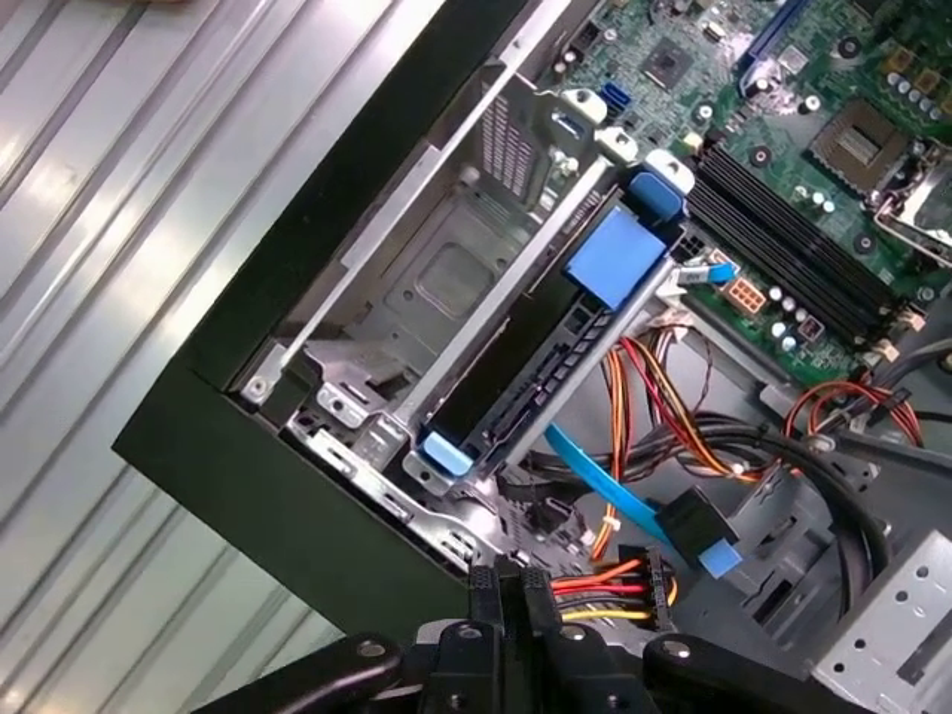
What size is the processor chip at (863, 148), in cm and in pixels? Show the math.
Actual span ≈ 4.2 cm
Endpoints: (831, 122), (890, 170)
Span in the image = sqrt((890 - 831)^2 + (170 - 122)^2) = 76 px
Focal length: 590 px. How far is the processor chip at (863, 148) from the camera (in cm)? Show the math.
Depth = focal length * actual span / span in the image = 590 * 4.2 / 76 = 32.6 cm
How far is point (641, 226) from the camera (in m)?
0.187
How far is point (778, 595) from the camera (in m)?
0.340
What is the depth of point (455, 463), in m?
0.187
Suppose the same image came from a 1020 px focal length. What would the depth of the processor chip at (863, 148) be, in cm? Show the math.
Depth = focal length * actual span / span in the image = 1020 * 4.2 / 76 = 56.4 cm
